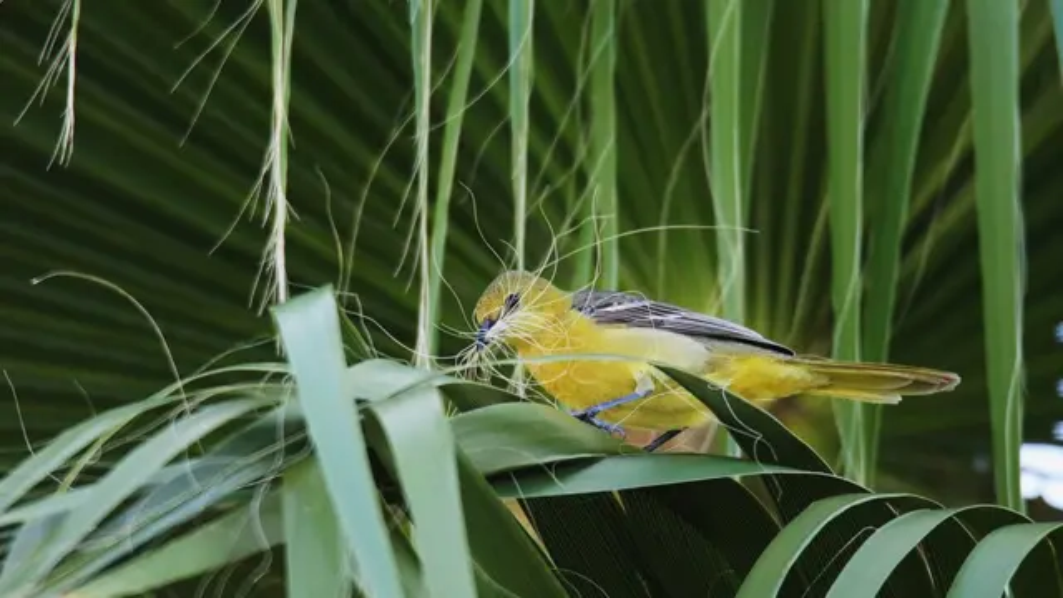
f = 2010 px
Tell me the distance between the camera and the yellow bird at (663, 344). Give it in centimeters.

Its depth is about 78.8 cm.

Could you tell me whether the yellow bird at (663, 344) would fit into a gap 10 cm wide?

yes

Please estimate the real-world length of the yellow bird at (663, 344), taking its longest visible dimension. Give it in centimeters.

It comes to about 18.0 cm.

